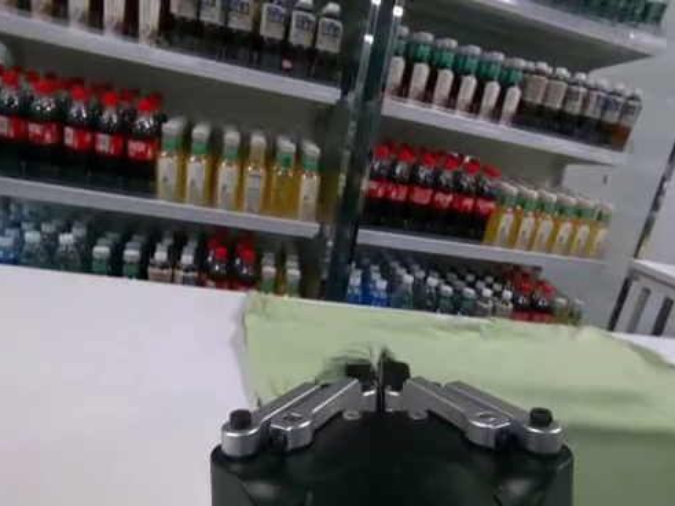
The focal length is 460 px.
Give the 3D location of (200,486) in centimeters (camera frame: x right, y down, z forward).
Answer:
(-8.1, 13.7, 26.4)

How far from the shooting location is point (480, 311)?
142.8cm

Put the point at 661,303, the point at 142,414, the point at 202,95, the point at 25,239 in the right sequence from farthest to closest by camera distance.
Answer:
1. the point at 661,303
2. the point at 202,95
3. the point at 25,239
4. the point at 142,414

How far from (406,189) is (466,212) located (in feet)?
0.686

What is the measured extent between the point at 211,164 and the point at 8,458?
1016mm

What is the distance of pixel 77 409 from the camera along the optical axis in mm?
307

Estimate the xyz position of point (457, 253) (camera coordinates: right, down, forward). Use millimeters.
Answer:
(358, 3, 1347)

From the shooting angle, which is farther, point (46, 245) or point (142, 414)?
point (46, 245)

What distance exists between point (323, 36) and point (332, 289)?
667 millimetres

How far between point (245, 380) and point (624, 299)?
1412mm

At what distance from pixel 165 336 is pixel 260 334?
86mm

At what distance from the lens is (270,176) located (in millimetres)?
1241

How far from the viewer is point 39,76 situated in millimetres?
1206

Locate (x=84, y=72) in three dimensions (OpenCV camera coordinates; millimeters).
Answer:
(-728, -519, 1321)

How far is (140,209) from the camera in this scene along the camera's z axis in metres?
1.150

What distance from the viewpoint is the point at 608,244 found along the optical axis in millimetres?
1493

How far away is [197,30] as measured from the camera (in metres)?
1.125

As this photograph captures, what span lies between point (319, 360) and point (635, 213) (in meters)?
1.456

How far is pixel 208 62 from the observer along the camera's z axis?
3.608 feet

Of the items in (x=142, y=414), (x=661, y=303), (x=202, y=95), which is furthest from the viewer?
(x=661, y=303)

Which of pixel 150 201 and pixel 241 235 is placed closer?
pixel 150 201

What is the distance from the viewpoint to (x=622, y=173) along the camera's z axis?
4.903 feet
